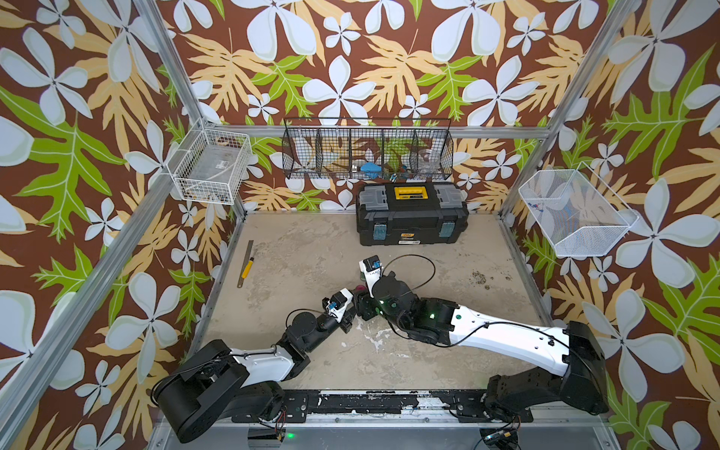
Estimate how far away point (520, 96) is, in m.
0.874
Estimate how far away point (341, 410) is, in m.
0.760
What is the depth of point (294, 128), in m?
0.924
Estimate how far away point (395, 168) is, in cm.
109.7
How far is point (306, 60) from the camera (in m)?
0.797
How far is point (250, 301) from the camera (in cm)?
96.5
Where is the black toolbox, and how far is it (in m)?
(387, 213), 0.986 m
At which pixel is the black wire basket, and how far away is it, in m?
(352, 149), 0.988 m
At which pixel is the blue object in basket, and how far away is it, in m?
(372, 170), 0.959 m
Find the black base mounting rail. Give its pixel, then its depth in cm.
(469, 406), 76.1 cm
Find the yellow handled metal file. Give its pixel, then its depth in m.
(249, 261), 1.056 m
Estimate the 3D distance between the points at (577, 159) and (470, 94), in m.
0.385
